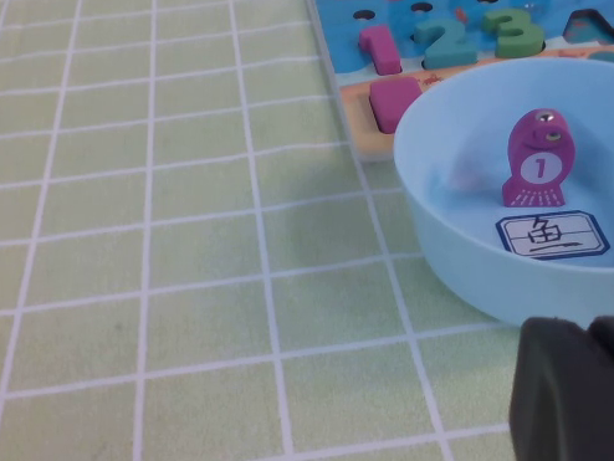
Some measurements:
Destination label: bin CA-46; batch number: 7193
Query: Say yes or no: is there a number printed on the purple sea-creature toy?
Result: Yes, the purple toy has a number printed on it.
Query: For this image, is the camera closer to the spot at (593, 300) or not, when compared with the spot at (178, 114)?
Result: Yes
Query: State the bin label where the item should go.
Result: The item should go to bin CA-46.
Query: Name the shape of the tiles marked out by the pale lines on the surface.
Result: The tiles are rectangular.
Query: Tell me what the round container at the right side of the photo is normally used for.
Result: It is a bowl, normally used for holding food or small items.
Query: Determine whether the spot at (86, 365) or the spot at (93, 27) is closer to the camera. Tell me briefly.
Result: The spot at (86, 365), it seems.
